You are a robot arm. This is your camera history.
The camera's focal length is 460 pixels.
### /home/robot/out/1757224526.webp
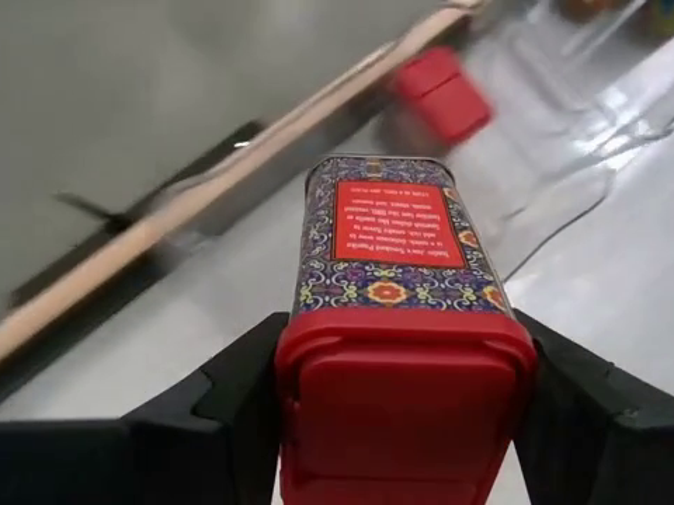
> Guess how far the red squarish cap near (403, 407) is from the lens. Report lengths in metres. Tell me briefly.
That's 0.079 m.
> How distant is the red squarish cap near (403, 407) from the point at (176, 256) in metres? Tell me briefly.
About 0.301 m apart.
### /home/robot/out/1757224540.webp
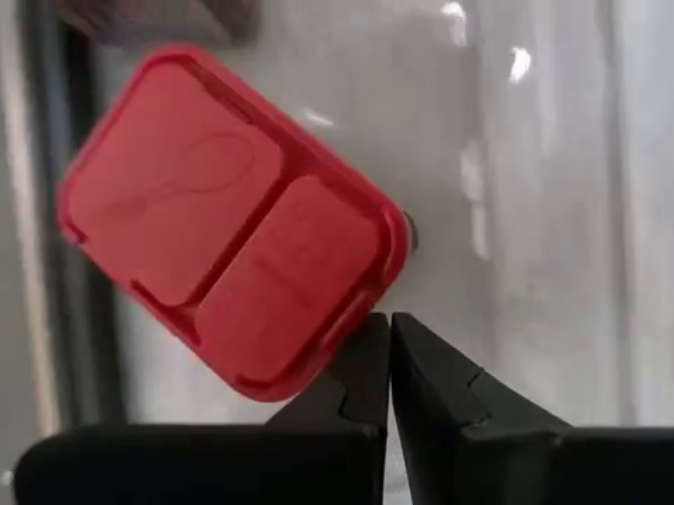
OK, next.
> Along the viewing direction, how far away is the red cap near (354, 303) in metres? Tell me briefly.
0.085 m or so.
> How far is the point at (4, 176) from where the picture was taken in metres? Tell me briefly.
Depth: 0.198 m.
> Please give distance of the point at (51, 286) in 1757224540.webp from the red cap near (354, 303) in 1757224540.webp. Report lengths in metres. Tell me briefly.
Around 0.150 m, point to point.
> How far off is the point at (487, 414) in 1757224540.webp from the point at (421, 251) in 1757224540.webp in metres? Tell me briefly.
Around 0.108 m.
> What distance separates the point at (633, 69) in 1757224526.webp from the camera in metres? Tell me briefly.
It's about 0.426 m away.
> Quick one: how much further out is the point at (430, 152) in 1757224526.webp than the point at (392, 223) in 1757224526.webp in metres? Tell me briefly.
Around 0.238 m, I think.
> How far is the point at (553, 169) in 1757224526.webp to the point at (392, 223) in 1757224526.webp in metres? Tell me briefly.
Best guess: 0.350 m.
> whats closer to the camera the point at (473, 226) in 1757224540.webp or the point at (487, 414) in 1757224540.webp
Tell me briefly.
Looks like the point at (487, 414) in 1757224540.webp.
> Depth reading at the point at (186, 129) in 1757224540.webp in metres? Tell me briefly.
About 0.089 m from the camera.
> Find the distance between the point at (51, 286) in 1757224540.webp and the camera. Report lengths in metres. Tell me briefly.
I'd say 0.180 m.
